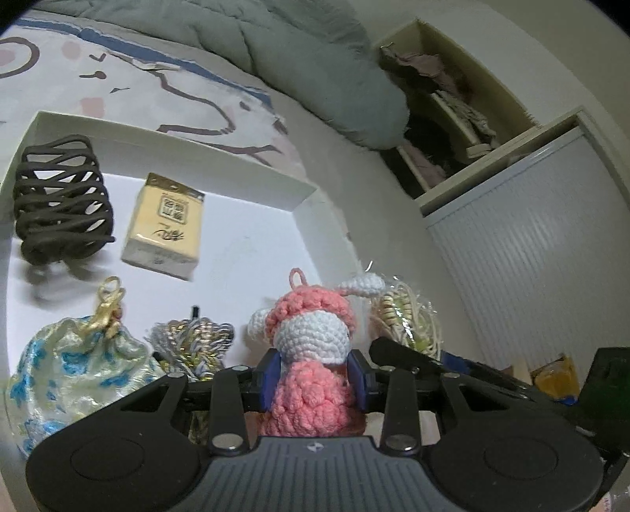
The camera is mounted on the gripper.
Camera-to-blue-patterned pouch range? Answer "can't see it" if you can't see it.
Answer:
roughly 106 millimeters
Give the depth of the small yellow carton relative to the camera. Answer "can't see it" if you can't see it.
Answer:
roughly 178 millimeters
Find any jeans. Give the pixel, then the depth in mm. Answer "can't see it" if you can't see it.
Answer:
can't see it
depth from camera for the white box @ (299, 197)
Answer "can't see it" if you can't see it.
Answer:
roughly 344 millimeters
